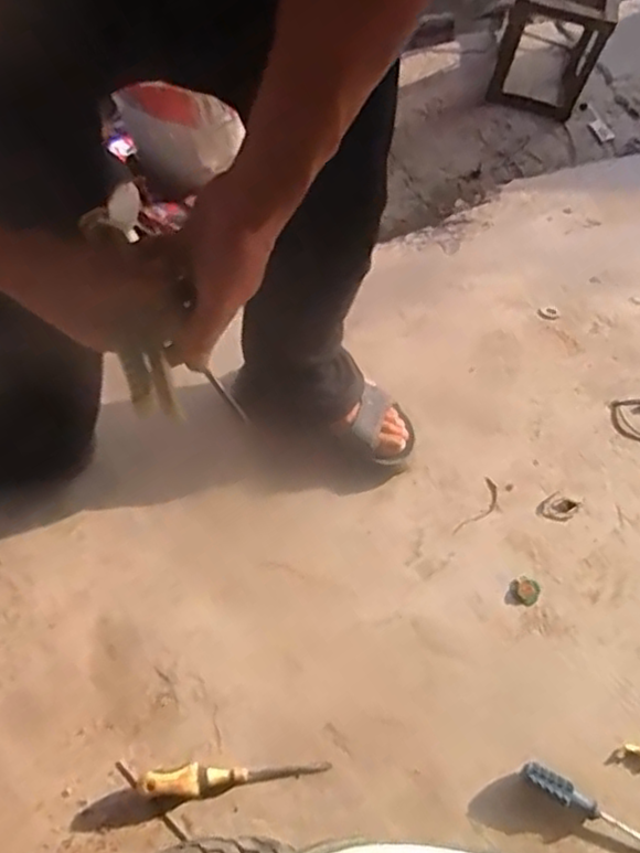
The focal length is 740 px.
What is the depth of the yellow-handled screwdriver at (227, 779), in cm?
86.1
